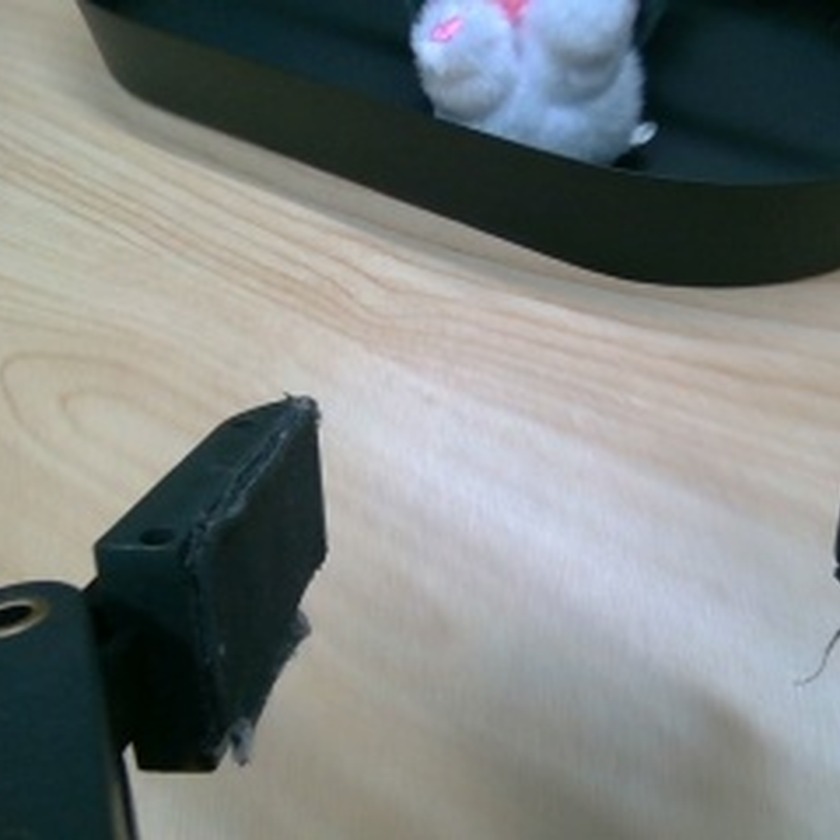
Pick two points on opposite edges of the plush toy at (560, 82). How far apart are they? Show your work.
True size ≈ 5.7 cm
Endpoints: (421, 82), (642, 82)
Size in pixels = 642 - 421 = 221 px
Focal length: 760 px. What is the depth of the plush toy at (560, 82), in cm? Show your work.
Distance from the camera = focal length × true size / size in pixels = 760 × 5.7 / 221 = 19.6 cm
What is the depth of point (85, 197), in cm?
21.2
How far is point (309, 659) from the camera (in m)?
0.131
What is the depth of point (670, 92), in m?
0.232
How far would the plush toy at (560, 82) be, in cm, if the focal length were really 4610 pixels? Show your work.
Distance from the camera = focal length × true size / size in pixels = 4610 × 5.7 / 221 = 118.9 cm
